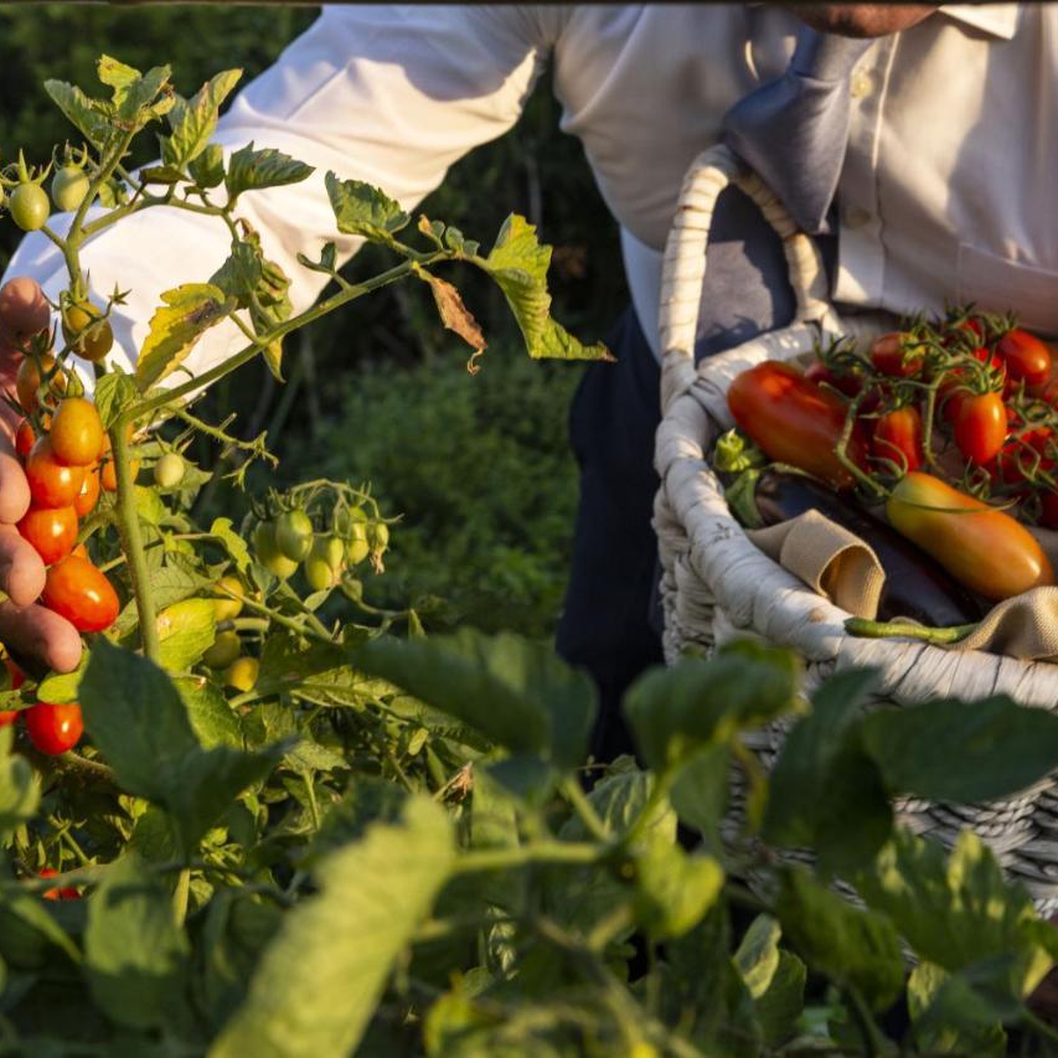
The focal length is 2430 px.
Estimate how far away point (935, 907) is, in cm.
81.1
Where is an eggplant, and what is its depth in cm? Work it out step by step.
Location: (891, 547)
Edge pixels: (763, 473), (976, 620)
Size in the image = √((976 − 763)² + (620 − 473)²) = 259 px
Physical size ≈ 14.5 cm
Distance = focal length × physical size ÷ size in the image = 2430 × 14.5 ÷ 259 = 136.0 cm
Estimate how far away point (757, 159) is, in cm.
147.5
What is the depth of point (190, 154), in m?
0.969
